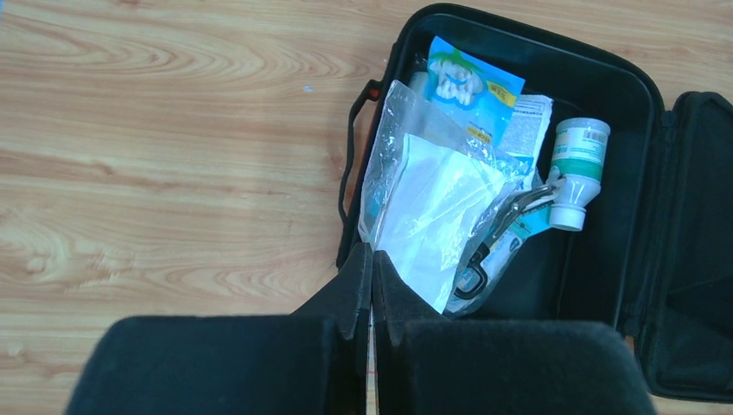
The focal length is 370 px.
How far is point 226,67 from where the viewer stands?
1.175 ft

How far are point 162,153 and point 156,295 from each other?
13.0cm

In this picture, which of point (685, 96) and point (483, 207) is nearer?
point (483, 207)

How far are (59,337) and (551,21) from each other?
1.863 feet

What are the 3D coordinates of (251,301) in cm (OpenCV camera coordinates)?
(-11.2, 8.2, 34.1)

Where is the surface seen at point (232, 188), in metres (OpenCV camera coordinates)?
(-0.131, -0.022, 0.348)

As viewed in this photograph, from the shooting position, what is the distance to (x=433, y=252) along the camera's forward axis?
16.9cm

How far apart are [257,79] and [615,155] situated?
0.340m

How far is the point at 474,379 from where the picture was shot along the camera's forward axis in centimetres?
3.1

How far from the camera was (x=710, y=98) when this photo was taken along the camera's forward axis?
0.306 metres

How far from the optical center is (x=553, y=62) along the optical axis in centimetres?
32.1

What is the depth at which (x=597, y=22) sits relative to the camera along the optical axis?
402 millimetres

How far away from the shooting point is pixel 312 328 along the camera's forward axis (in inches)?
1.43

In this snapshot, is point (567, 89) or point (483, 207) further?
point (567, 89)

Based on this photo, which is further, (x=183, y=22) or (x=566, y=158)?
(x=183, y=22)

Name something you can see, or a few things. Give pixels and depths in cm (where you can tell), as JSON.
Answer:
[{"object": "clear packet", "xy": [433, 208]}, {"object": "small white bottle", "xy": [578, 169], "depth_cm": 33.0}, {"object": "blue packet", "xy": [471, 82], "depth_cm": 32.8}]

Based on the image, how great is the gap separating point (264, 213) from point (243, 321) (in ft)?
1.074

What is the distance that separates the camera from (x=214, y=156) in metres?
0.349
